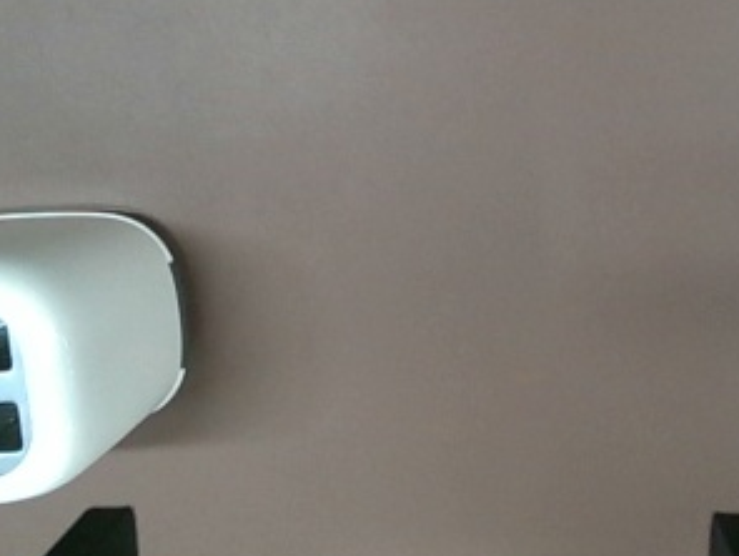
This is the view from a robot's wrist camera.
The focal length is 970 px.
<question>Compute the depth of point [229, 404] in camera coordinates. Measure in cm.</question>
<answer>66.4 cm.</answer>
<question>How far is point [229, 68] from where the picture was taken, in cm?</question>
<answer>61.8 cm.</answer>
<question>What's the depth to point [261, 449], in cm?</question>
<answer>66.7 cm.</answer>
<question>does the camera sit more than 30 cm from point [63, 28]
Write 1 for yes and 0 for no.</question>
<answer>1</answer>
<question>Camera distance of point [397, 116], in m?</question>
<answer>0.608 m.</answer>
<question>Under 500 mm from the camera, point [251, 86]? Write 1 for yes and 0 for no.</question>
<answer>0</answer>
